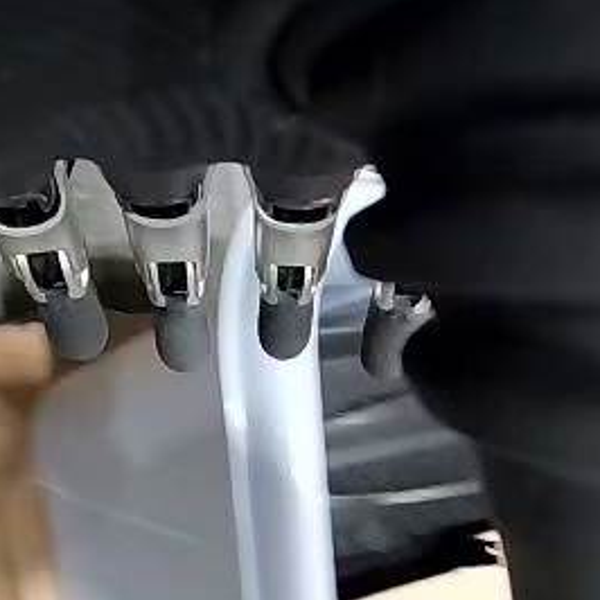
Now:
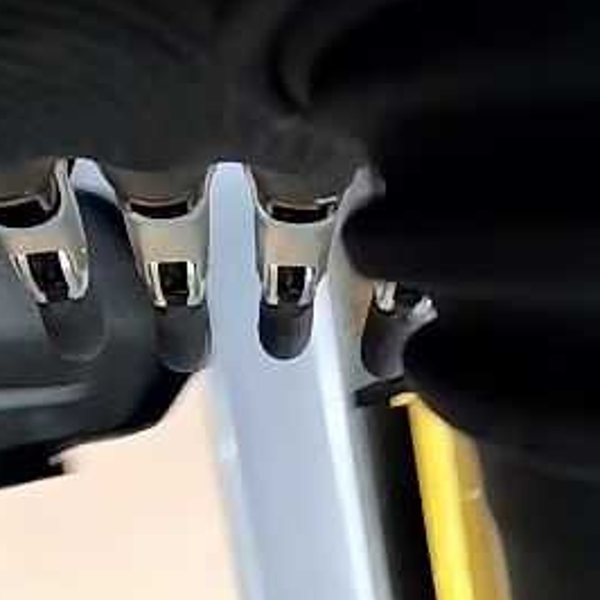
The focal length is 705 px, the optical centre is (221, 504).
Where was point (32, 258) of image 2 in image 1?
on the gripper
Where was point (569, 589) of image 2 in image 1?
on the gripper
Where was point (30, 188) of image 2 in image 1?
on the gripper
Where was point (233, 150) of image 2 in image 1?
on the gripper
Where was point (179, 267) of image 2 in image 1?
on the gripper
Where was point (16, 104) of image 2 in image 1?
on the gripper
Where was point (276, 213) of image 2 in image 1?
on the gripper
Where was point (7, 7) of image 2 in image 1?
on the gripper
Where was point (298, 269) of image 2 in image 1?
on the gripper
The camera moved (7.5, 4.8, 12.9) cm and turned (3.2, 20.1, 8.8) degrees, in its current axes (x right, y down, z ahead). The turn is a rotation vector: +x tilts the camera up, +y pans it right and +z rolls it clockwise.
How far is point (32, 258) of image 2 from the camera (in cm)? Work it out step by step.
Same point in image 1: it moves with the camera, so can't triangulate
Depth ≈ 13.2 cm
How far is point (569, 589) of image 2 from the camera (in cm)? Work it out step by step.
Same point in image 1: it moves with the camera, so can't triangulate
Depth ≈ 6.6 cm
